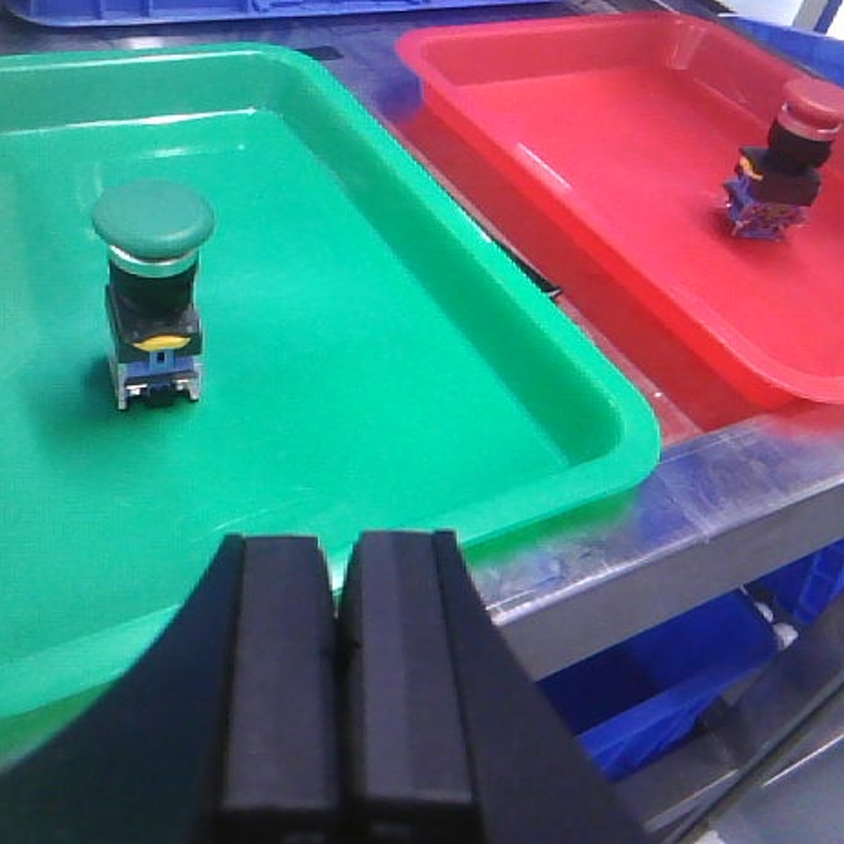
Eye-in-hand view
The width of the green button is 36 mm.
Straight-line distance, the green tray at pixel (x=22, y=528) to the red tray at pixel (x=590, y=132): 407 mm.
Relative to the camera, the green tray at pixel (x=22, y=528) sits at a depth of 279 mm.
